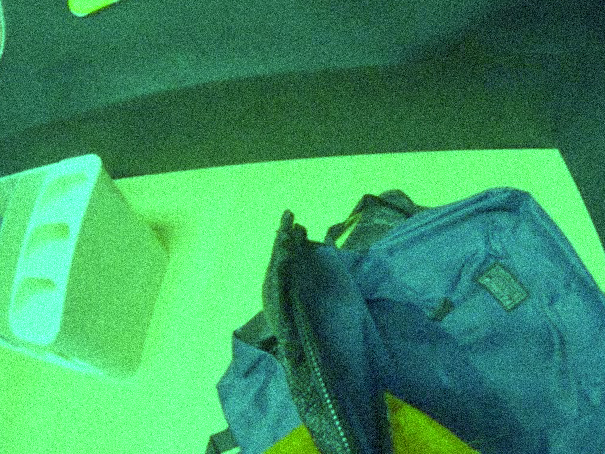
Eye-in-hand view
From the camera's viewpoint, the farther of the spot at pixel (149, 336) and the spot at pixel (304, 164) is the spot at pixel (304, 164).
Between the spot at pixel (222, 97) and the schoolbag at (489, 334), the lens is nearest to the schoolbag at (489, 334).
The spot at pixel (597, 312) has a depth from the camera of 28.5 cm.
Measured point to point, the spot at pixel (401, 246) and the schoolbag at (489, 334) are 13.0 cm apart.
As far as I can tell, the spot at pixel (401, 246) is 38.0 cm from the camera.
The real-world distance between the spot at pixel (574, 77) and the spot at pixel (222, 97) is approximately 45.1 cm.
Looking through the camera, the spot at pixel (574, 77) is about 35.7 cm away.
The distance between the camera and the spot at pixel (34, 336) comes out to 33.6 cm.
